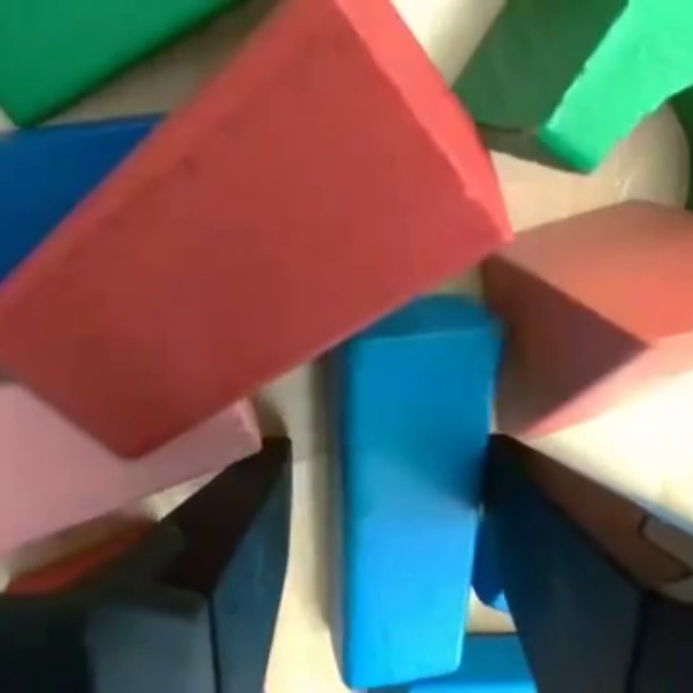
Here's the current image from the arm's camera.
Operator: Someone faces the lens and wants the red block @ (x=245, y=251). Starting from the blue bar @ (x=407, y=493), which way should they reach, their right or left?
(A) left (B) right
Robot: B
Operator: If this scene were split into depth-ordered layers for compositing, would the layer for the blue bar @ (x=407, y=493) sit above the layer for the red block @ (x=245, y=251)?
(A) no (B) yes
Robot: A
Operator: To check whether a tray fits between them, you run a ruler from the blue bar @ (x=407, y=493) toward the red block @ (x=245, y=251). Which way in the picture does it point, right or left?
(A) left (B) right
Robot: A
